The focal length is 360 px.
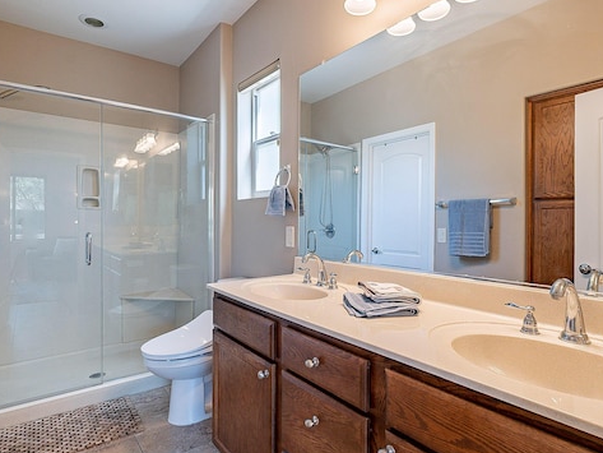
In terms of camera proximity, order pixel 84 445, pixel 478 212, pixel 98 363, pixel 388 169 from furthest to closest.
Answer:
pixel 98 363
pixel 84 445
pixel 388 169
pixel 478 212

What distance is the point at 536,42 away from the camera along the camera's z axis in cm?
109

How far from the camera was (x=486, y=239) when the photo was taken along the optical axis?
1.22m

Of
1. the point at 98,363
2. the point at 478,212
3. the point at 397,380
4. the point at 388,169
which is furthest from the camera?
the point at 98,363

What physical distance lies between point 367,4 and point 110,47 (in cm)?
252

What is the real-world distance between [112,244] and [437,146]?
269 cm

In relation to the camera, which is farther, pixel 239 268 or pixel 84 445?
pixel 239 268

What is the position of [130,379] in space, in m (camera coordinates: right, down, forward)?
(-1.14, 1.02, 2.46)

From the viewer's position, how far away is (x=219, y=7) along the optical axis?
96.4 inches

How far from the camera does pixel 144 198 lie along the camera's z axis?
3117 millimetres

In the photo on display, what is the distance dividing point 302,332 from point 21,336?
265 centimetres

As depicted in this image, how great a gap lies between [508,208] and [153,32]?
2.86 m

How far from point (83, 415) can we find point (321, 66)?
2399 millimetres

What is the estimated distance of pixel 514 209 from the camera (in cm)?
115

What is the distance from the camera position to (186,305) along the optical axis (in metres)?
3.13

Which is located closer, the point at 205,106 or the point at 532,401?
the point at 532,401

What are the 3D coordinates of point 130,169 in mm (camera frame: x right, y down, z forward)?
(-1428, -484, 3047)

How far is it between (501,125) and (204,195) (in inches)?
88.5

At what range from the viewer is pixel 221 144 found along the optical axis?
265 cm

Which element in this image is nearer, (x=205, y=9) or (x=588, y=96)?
(x=588, y=96)

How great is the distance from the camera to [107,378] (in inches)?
97.9

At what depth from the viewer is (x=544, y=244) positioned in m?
1.08

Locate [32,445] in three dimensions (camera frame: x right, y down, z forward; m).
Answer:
(-1.35, 1.10, 1.87)
